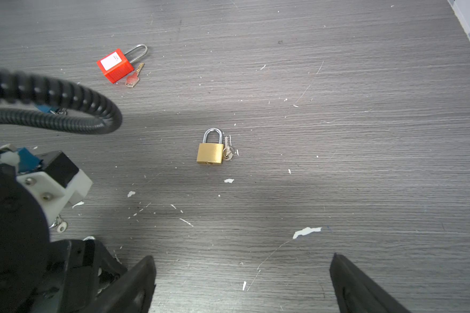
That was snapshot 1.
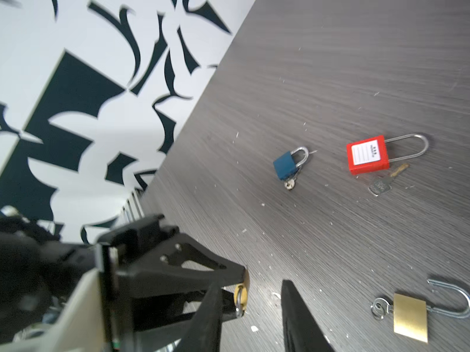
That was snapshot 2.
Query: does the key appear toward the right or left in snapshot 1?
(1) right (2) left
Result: 2
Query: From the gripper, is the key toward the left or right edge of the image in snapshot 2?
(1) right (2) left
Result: 1
